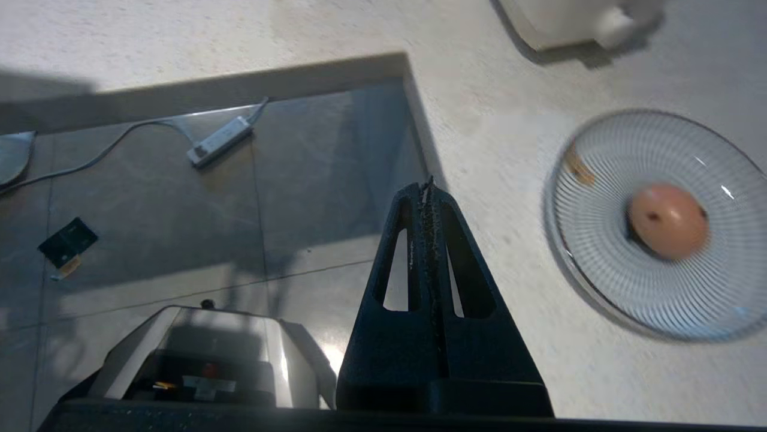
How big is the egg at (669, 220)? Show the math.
Physical size ≈ 5.7 cm
Opposite edges: (643, 188), (695, 252)
Apparent size = √((695 - 643)² + (252 - 188)²) = 82 px
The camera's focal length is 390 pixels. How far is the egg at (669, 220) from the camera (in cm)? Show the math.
Depth = focal length · physical size / apparent size = 390 · 5.7 / 82 = 27.1 cm
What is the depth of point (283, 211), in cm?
121.1
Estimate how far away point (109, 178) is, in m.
1.221
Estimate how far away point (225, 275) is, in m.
1.131
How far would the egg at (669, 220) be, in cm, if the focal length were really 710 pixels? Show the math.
Depth = focal length · physical size / apparent size = 710 · 5.7 / 82 = 49.4 cm
